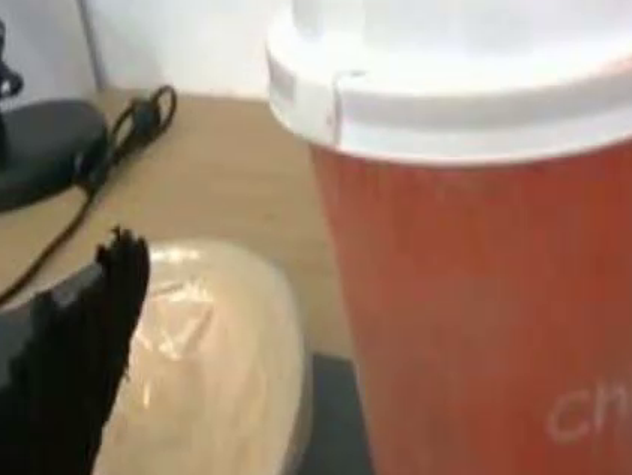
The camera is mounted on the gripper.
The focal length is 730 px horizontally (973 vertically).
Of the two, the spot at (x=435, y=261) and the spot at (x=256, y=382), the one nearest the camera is the spot at (x=435, y=261).
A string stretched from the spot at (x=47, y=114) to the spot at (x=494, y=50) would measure 63.7 cm.
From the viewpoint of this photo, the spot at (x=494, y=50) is 10.2 cm away.
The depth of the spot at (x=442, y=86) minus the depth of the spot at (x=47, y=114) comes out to -57.7 cm.
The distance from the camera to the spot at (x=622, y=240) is 11.3 cm.
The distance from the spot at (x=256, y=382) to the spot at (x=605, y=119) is 21.4 cm.
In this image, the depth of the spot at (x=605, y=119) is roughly 10.0 cm.
